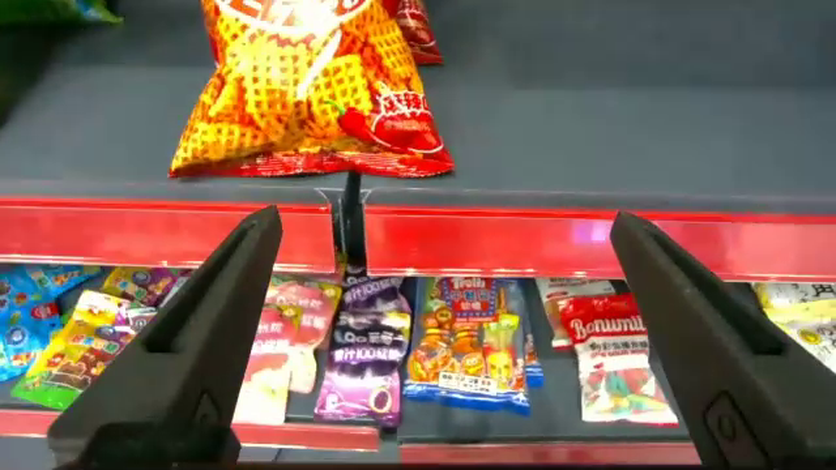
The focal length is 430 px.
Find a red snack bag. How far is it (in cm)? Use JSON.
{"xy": [622, 396], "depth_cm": 48.2}
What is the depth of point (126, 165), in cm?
22.0
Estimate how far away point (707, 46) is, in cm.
30.7
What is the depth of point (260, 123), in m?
0.190
